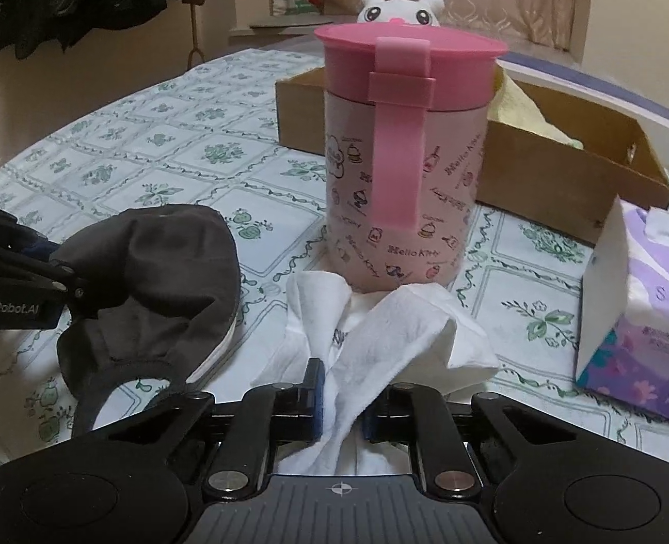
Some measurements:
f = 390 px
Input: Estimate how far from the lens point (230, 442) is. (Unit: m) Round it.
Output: It's 0.07 m away.
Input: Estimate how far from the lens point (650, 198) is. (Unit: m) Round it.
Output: It's 0.19 m away.
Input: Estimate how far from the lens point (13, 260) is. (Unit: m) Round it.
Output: It's 0.11 m away.
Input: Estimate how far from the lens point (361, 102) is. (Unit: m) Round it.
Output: It's 0.15 m away.
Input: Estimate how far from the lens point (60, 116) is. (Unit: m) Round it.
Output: It's 1.00 m away.
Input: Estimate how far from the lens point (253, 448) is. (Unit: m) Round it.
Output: It's 0.07 m away.
